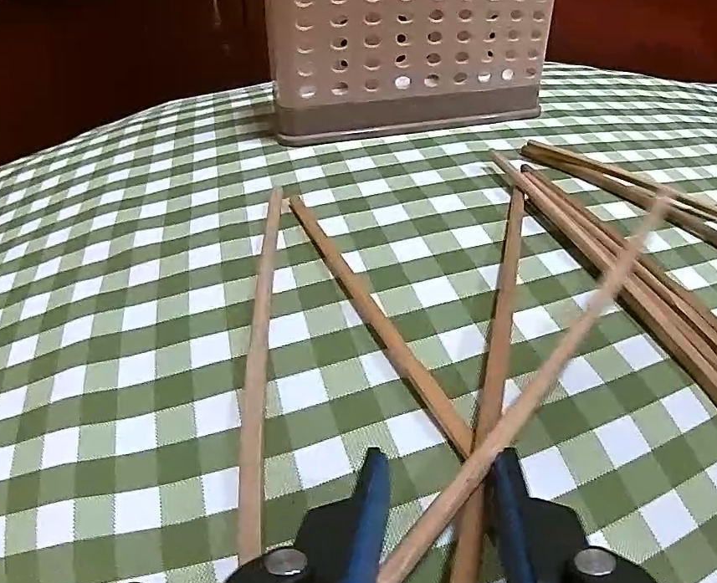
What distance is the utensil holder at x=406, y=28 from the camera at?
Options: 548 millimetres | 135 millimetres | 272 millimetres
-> 272 millimetres
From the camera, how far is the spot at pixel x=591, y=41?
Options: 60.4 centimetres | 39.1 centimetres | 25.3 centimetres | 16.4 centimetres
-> 60.4 centimetres
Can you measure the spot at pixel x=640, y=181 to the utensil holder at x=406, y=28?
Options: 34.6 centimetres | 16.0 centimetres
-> 16.0 centimetres
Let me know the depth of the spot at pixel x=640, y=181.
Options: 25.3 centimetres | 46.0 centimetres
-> 25.3 centimetres
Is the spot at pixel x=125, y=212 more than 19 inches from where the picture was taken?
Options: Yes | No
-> No
